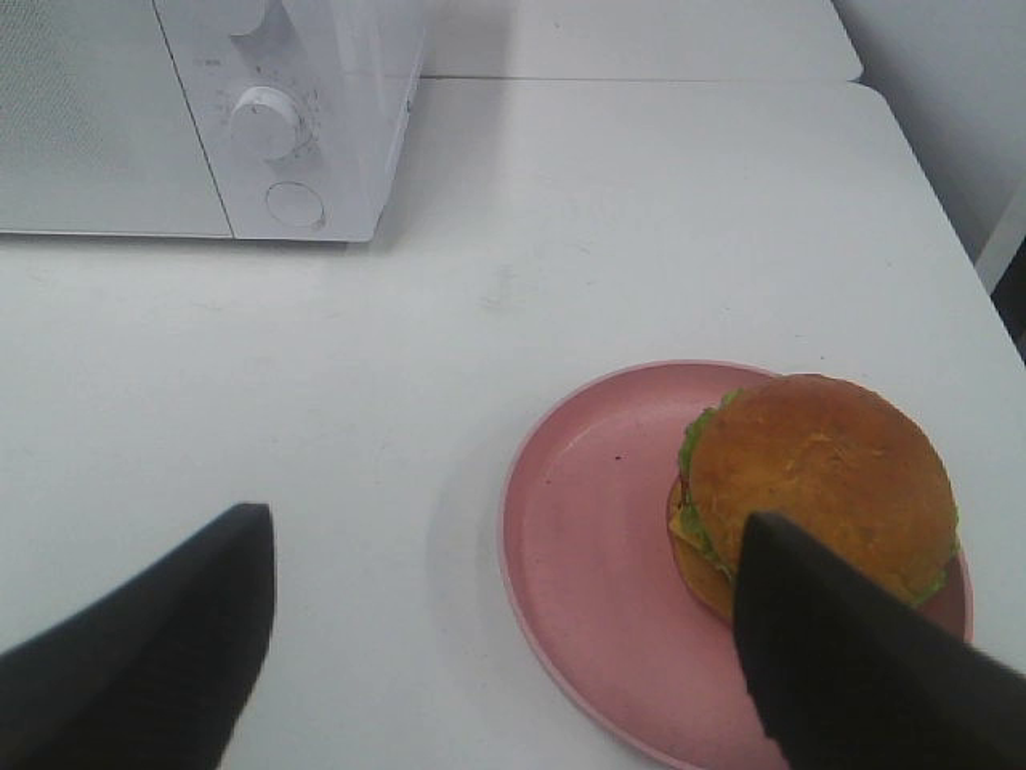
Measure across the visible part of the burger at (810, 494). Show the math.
Actual size ≈ 12.1 cm
Edge pixels: (667, 507), (950, 482)
Size in the image = √((950 − 667)² + (507 − 482)²) = 284 px
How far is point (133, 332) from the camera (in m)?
0.500
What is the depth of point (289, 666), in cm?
35.8
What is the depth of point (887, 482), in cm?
28.7
